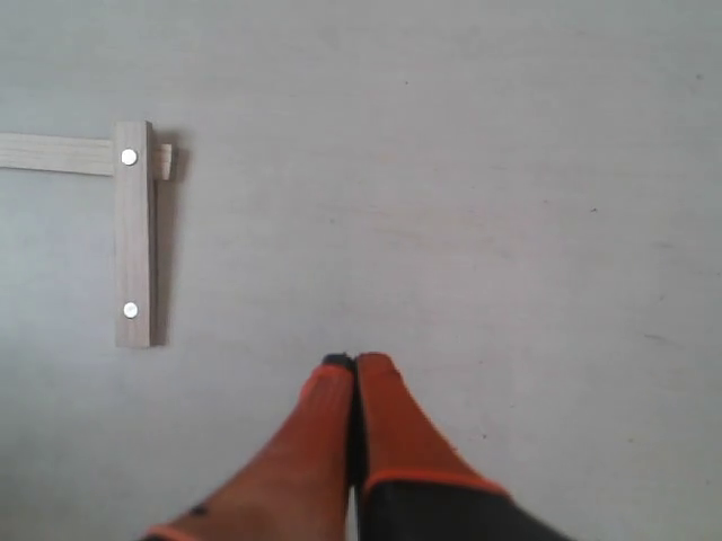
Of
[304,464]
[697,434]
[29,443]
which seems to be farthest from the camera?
[29,443]

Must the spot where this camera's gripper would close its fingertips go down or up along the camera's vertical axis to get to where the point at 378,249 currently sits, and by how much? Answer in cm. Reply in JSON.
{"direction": "up", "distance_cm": 3.1}

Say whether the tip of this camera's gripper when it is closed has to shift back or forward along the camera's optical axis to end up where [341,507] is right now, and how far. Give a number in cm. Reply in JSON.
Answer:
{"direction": "back", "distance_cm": 5.4}

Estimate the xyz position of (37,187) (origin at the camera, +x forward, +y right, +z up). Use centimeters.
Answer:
(28.7, -16.5, 3.1)

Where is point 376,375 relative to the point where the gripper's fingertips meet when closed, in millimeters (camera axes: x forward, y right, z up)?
(-17, 4, 8)

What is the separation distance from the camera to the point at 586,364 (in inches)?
9.93

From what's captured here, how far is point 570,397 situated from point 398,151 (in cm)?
13.8

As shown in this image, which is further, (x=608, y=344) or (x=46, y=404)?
(x=46, y=404)

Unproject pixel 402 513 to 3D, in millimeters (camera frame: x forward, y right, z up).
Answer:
(63, 5, -30)

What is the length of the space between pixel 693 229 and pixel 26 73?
1.110ft

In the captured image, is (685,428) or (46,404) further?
(46,404)

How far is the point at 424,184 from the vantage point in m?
0.267

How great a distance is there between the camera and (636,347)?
251 millimetres

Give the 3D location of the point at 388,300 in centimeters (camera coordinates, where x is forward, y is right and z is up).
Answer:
(26.4, 1.4, -2.5)

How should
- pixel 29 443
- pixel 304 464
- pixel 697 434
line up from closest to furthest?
pixel 304 464
pixel 697 434
pixel 29 443

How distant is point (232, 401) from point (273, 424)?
22 millimetres

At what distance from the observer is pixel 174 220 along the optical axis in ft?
0.914

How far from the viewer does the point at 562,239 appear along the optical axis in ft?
0.848

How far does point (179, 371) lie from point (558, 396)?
178mm

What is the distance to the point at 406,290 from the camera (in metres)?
0.264

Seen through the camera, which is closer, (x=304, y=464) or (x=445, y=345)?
(x=304, y=464)

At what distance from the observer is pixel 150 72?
0.288 meters

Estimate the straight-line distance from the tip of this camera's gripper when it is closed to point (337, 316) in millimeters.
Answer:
146

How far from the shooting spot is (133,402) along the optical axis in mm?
272

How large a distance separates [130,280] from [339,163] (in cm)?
11.6

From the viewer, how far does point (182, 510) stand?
0.870 feet

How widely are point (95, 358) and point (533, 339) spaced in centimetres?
21.1
